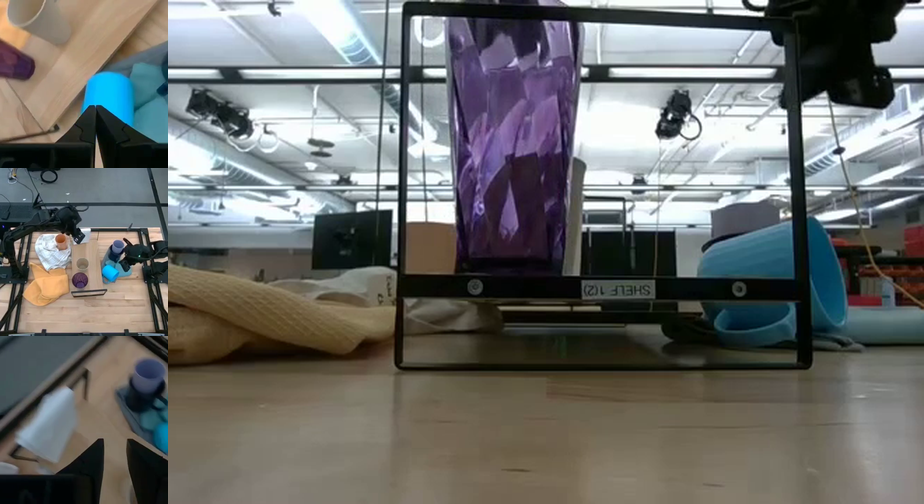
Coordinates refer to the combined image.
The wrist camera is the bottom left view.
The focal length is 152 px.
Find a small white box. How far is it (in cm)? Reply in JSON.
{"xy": [47, 427], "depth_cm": 25.0}
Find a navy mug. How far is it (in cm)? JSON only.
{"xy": [140, 401], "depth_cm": 41.8}
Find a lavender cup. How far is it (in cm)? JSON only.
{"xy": [148, 374], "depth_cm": 39.9}
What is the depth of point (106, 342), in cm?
55.7
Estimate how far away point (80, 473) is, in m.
0.061
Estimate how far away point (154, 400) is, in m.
0.424
